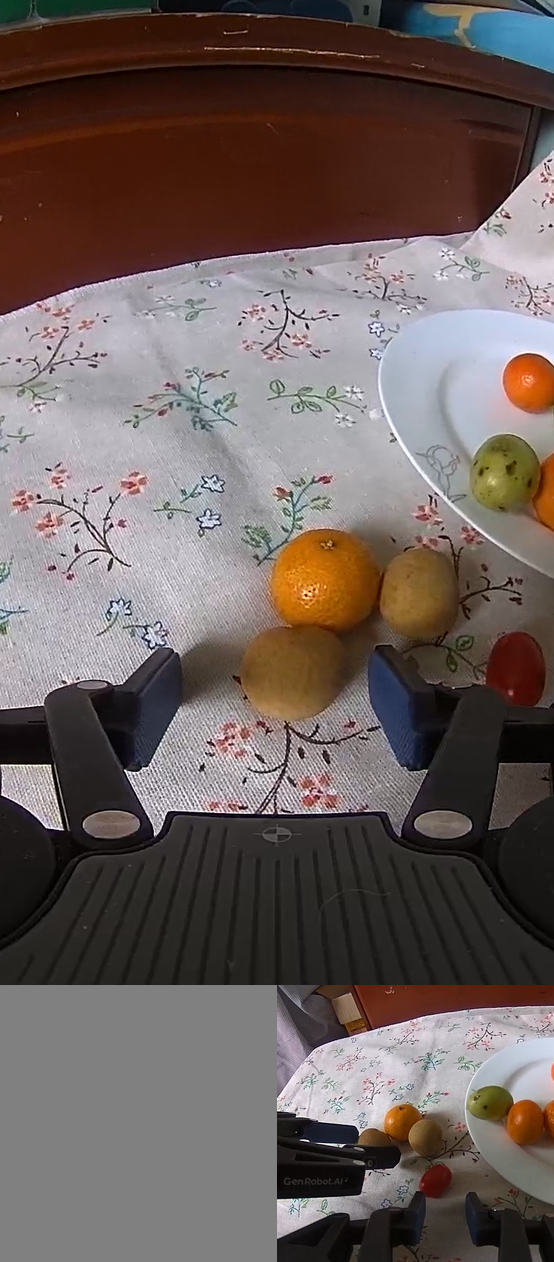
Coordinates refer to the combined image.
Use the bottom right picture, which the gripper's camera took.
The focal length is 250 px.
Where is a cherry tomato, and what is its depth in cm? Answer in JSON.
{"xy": [435, 1180], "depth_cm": 17.8}
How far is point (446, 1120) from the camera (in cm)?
23.3
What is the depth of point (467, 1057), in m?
0.288
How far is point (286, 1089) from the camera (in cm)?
35.7
